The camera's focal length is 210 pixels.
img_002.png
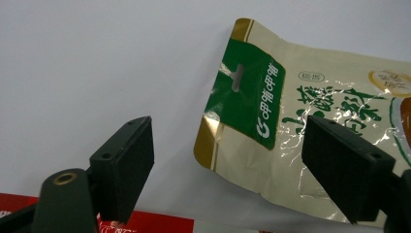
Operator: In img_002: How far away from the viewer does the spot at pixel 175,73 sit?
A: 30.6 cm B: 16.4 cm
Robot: B
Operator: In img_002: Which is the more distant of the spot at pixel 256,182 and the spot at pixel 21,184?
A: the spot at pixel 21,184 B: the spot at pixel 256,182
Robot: A
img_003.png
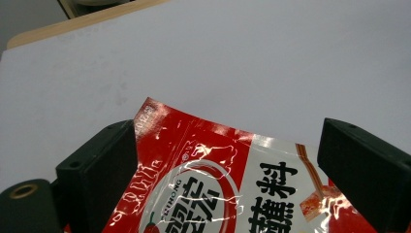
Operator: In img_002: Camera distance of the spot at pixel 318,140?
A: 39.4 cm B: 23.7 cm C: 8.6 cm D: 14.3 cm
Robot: C
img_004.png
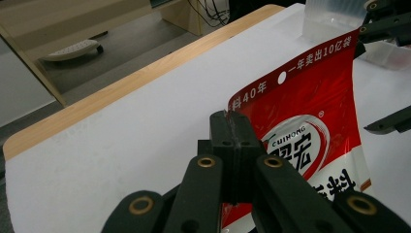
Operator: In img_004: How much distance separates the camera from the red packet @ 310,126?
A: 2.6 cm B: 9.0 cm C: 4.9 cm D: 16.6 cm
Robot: D
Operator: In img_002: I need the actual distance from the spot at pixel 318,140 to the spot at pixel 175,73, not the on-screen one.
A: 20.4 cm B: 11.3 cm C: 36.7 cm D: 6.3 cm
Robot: B
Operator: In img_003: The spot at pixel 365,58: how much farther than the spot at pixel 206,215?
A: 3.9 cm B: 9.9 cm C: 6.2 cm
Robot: B
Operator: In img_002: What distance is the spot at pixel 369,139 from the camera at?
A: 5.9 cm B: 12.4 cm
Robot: B
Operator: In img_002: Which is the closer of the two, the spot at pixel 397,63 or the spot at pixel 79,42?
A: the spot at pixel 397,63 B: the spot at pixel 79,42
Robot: A
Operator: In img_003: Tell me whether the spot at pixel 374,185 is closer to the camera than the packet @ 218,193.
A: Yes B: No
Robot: A
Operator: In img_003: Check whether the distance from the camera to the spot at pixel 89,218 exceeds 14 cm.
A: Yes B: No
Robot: B
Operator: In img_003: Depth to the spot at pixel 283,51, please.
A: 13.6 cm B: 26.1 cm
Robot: B
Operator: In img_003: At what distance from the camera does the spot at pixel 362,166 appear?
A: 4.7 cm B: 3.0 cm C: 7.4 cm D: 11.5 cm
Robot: C
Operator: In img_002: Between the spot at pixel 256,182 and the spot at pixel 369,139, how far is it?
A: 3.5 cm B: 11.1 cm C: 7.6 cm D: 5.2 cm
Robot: C
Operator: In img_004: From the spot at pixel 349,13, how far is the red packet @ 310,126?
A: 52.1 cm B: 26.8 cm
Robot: A
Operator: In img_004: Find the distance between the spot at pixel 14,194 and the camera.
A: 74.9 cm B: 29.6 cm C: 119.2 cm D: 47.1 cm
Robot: B
